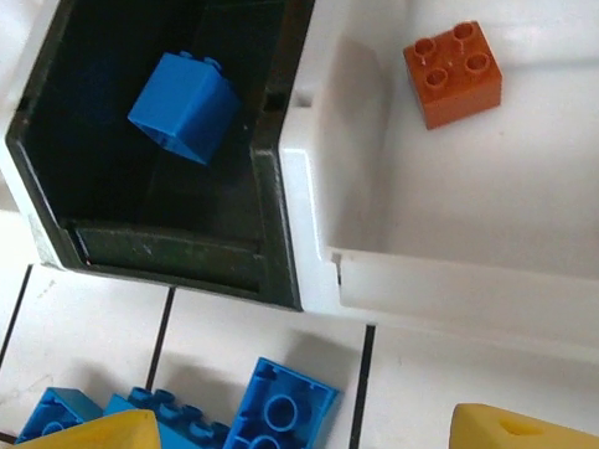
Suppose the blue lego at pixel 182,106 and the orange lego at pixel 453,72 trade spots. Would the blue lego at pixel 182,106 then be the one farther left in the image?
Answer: no
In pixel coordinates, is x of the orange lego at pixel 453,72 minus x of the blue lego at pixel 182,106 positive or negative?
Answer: positive
